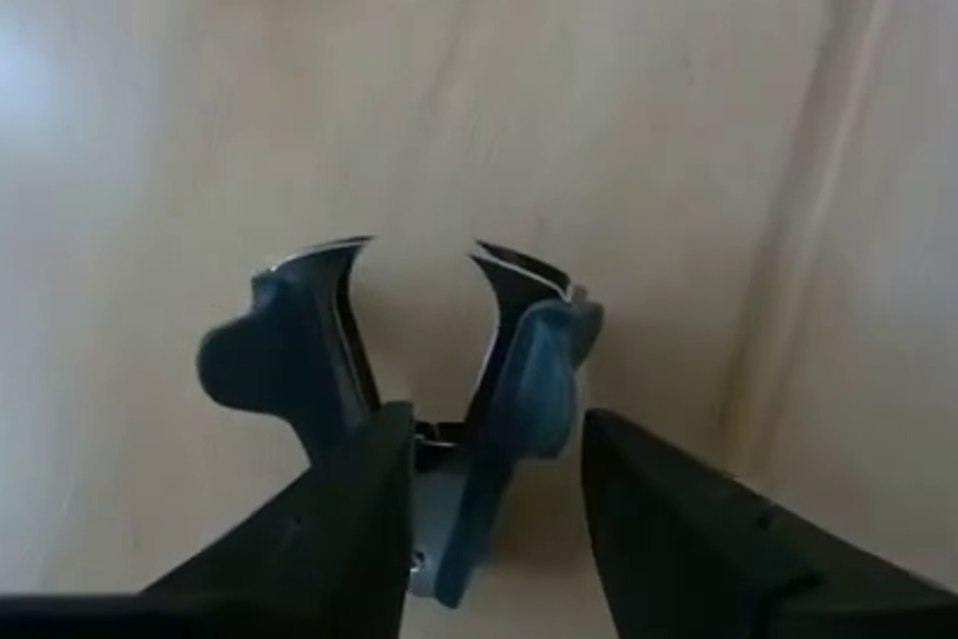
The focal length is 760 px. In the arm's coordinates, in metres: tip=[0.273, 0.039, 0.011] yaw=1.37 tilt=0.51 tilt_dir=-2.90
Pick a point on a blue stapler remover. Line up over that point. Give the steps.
Blue stapler remover: at (544, 381)
Where the gripper would land: (500, 439)
Gap right in the image ≈ 0.006 m
Gap up in the image ≈ 0.008 m
Image right, in the arm's axes = (cos(yaw), sin(yaw)) = (cos(1.37), sin(1.37)) = (0.199, 0.980)
Image up, in the arm's axes = (-sin(yaw), cos(yaw)) = (-0.980, 0.199)
Move = gap right · image right + gap up · image up = 0.006 · (0.199, 0.980) + 0.008 · (-0.980, 0.199) = (-0.007, 0.007) m
Goal = tip + move = (0.273, 0.039) + (-0.007, 0.007) = (0.266, 0.046) m
Distance to move = √((-0.007)² + 0.007²) = 0.010 m
Lined up to begin with (within 0.02 m)? 0.010 < 0.02, so yes
